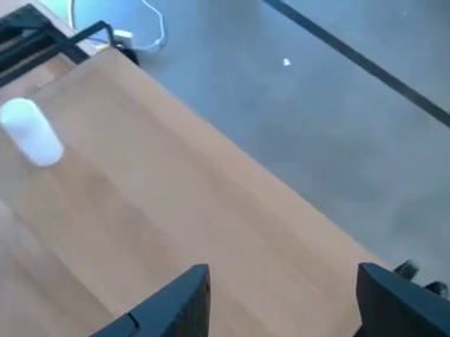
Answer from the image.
Q1. Work out how far the white blob located at (24, 122) is from the camera's viewpoint.
[a] 13 in [b] 19 in
A1. a

Q2. How long is the white blob located at (24, 122), as best you can tell?
[a] 3 in [b] 2 in [c] 1 in
A2. a

Q3. For the white blob located at (24, 122), is its width over 0.7 in?
[a] No [b] Yes
A3. b

